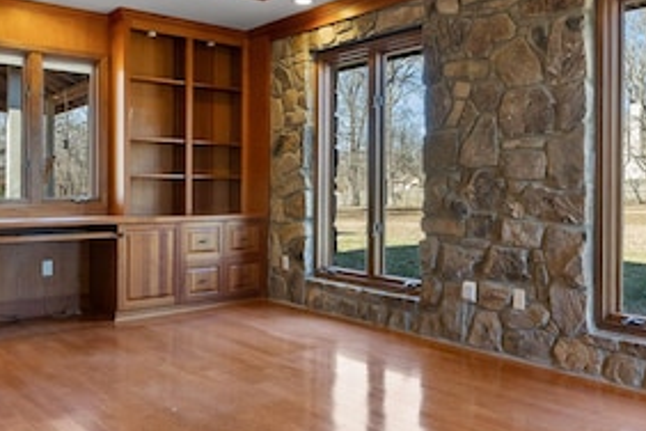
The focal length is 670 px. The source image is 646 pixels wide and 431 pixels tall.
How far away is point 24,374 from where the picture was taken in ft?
13.4

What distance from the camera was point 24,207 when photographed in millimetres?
5651

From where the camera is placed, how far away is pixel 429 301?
4.77 metres

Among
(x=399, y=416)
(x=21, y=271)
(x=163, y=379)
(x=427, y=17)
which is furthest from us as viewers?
(x=21, y=271)

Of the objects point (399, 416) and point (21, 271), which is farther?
point (21, 271)

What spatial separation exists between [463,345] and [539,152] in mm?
1415

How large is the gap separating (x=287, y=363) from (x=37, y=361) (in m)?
1.60

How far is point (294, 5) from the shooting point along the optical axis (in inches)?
223

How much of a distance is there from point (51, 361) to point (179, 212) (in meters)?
2.35

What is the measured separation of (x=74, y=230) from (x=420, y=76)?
3057mm

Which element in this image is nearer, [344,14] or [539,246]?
[539,246]

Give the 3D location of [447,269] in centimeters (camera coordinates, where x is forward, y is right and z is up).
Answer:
(462, 89, -37)

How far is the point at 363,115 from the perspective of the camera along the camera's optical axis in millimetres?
5609

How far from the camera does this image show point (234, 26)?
6.40 metres

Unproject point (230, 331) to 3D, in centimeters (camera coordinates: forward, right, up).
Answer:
(515, -69, -88)

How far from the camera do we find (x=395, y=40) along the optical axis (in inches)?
204

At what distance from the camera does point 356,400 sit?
11.5 ft

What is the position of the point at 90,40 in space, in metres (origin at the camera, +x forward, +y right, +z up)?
(5.90, -2.00, 1.53)

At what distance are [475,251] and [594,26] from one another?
5.23ft

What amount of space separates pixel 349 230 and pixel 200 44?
2416 mm

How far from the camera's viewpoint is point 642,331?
360cm

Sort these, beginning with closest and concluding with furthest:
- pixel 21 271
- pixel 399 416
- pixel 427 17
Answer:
1. pixel 399 416
2. pixel 427 17
3. pixel 21 271

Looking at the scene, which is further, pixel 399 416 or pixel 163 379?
pixel 163 379
